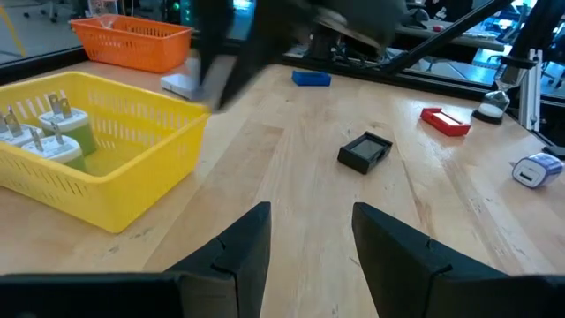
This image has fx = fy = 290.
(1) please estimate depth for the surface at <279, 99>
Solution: approximately 42.6 centimeters
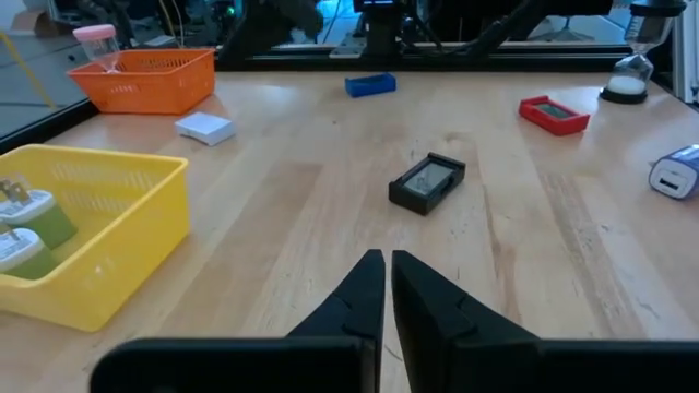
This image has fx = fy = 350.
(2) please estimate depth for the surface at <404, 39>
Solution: approximately 54.2 centimeters
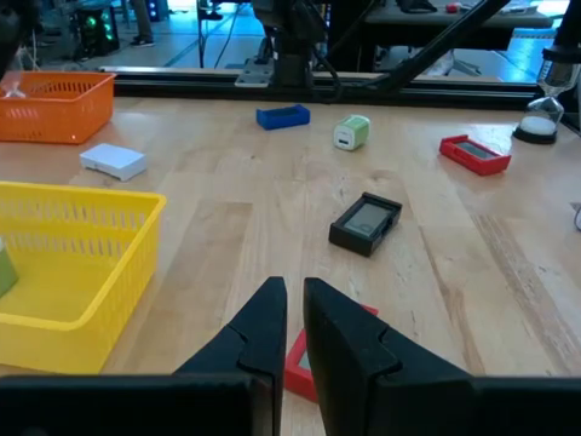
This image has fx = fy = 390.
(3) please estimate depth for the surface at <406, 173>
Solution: approximately 40.9 centimeters
